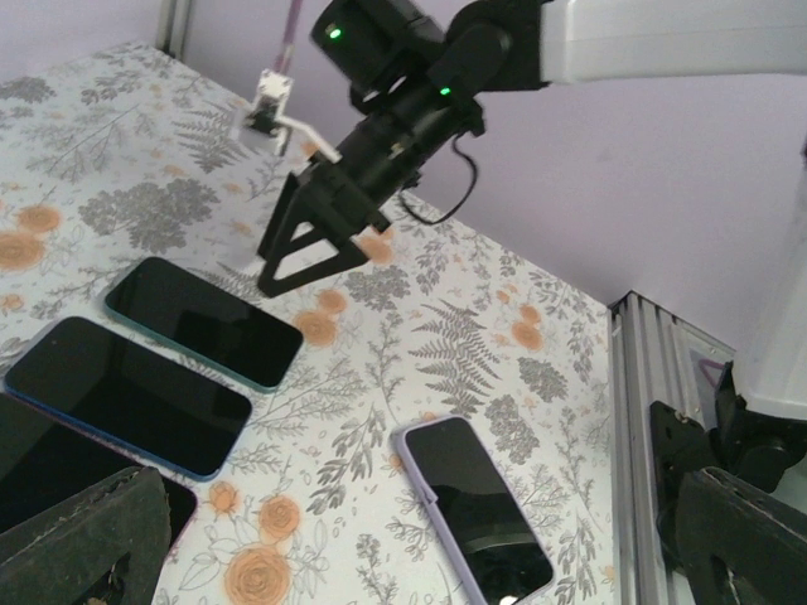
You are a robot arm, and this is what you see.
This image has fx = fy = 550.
Which way should the gripper move sideways to bump into the blue-edged phone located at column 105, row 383, left or right, from the camera's view?

Left

If the gripper moved right, as seen from its wrist camera, would that carry it toward the blue-edged phone?

No

